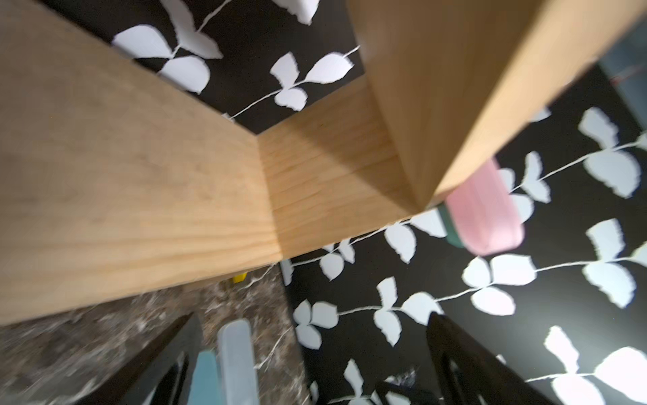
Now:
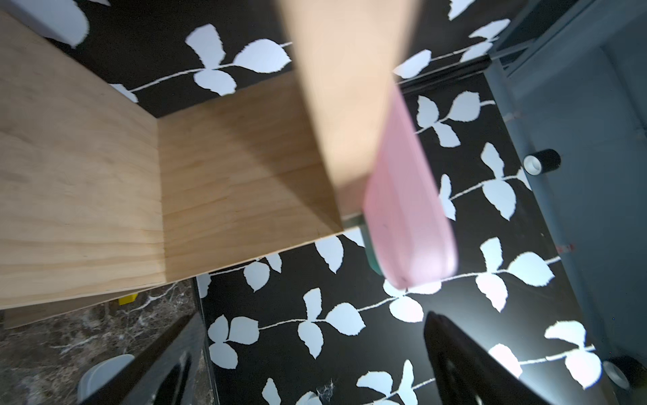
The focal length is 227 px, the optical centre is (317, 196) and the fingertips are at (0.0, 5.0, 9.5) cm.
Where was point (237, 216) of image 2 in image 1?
[329, 207]
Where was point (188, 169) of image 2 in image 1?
[285, 173]
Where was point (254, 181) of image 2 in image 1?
[337, 178]
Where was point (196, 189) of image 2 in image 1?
[293, 188]
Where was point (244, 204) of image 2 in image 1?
[332, 196]
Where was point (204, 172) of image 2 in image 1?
[297, 174]
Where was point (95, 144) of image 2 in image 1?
[231, 167]
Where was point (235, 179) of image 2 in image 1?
[322, 177]
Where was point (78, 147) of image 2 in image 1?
[223, 170]
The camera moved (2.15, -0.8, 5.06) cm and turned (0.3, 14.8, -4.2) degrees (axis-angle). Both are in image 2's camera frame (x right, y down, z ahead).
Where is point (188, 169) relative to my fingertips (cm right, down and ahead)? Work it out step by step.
In image 1: (285, 173)
Lens distortion: small
With the camera's turn undone = (285, 173) rotated by (-0.3, -14.8, 4.2) degrees = (223, 168)
Shift in x = 223 - 188 = 35 px
Pixels from centre = 223 - 317 = -94 px
Depth = (focal length × move right - pixels from centre × move ahead) / shift = (227 × 2.15 - (-94) × 5.06) / 35 = (488.05 - (-475.64)) / 35 = 963.69 / 35 = 27.5 cm
Right of the camera ≈ -15.6 cm
Down from the camera ≈ -3.0 cm
Offset = (right, down, depth) - fingertips = (-15.6, -3.0, 27.5) - (0.0, 5.0, 9.5) = (-15.6, -8.0, 18.0) cm
Between the fingers? no
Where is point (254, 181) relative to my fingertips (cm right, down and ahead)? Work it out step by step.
In image 1: (337, 178)
Lens distortion: small
With the camera's turn undone = (337, 178) rotated by (-0.3, -14.8, 4.2) degrees = (279, 178)
Shift in x = 279 - 254 = 25 px
Pixels from centre = 279 - 317 = -38 px
Depth = (focal length × move right - pixels from centre × move ahead) / shift = (227 × 2.15 - (-38) × 5.06) / 25 = (488.05 - (-192.28)) / 25 = 680.33 / 25 = 27.2 cm
Right of the camera = (x - centre x) × depth / focal length = (254 - 317) × 27.2 / 227 = -7.5 cm
Down from the camera = (y - centre y) × depth / focal length = (181 - 196) × 27.2 / 227 = -1.8 cm
Offset = (right, down, depth) - fingertips = (-7.5, -1.8, 27.2) - (0.0, 5.0, 9.5) = (-7.5, -6.8, 17.7) cm
Between the fingers? no
